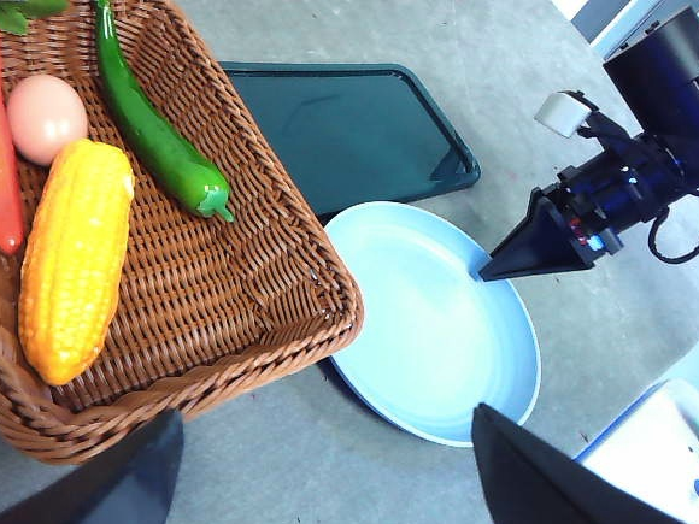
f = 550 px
Operator: Is the brown wicker basket seen at column 230, row 307 less than 46 cm from the gripper's fingertips? (yes/no)
Robot: yes
Operator: How much should the hand move in the plane at right angles to the fingers to point right at the green pepper seen at column 182, row 171 in cm?
Robot: 9.2 cm left / 2.1 cm up
Operator: Across and up/down, how far is the tan egg seen at column 46, row 109 from where the TCP is pointing in cm?
Robot: 16.0 cm left / 5.8 cm up
